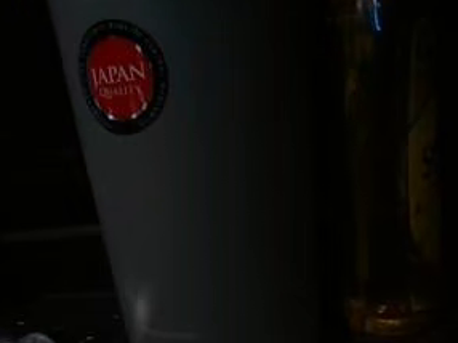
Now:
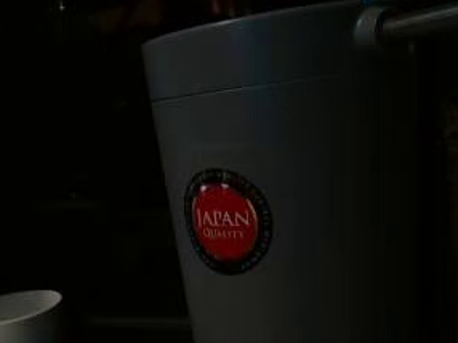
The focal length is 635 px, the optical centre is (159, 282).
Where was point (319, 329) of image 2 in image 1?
[222, 186]
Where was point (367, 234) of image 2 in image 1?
[263, 85]
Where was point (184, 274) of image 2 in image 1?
[85, 147]
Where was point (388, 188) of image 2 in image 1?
[281, 38]
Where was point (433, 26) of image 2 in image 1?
out of view
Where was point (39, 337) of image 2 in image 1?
out of view
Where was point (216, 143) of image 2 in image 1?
out of view
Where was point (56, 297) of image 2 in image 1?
out of view
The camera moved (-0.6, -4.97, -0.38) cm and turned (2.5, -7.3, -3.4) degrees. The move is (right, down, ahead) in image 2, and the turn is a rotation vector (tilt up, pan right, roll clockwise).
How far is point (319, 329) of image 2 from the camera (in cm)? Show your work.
Same point in image 1: (222, 186)
Lens distortion: small
With the camera's turn undone = (222, 186) rotated by (-2.5, 7.3, 3.4) degrees = (309, 219)
Parallax in y = 219 - 329 = -110 px
Pixels from centre = 219 - 282 = -63 px
Depth = (focal length × move down - pixels from centre × move ahead) / parallax = (635 × (-4.97) - (-63) × (-0.38)) / (-110) = (-3155.95 - 23.94) / (-110) = -3179.89 / (-110) = 28.9 cm
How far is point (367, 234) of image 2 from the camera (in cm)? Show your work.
Same point in image 1: (263, 85)
Lens distortion: small
With the camera's turn undone = (263, 85) rotated by (-2.5, 7.3, 3.4) degrees = (357, 118)
Parallax in y = 118 - 234 = -116 px
Pixels from centre = 118 - 282 = -164 px
Depth = (focal length × move down - pixels from centre × move ahead) / parallax = (635 × (-4.97) - (-164) × (-0.38)) / (-116) = (-3155.95 - 62.32) / (-116) = -3218.27 / (-116) = 27.7 cm
